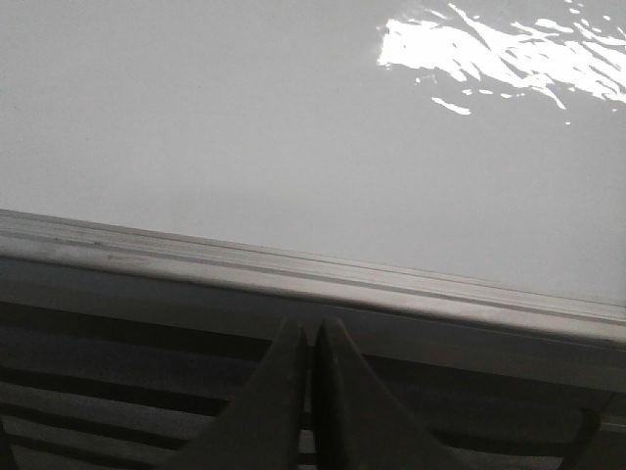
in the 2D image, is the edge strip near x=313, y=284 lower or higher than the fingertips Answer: higher
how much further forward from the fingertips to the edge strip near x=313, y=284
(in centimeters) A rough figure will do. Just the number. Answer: 9
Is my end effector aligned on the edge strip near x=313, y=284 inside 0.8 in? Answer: no
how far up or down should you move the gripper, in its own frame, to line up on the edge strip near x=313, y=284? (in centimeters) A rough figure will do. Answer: 3 down
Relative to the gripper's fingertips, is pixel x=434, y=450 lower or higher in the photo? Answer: lower
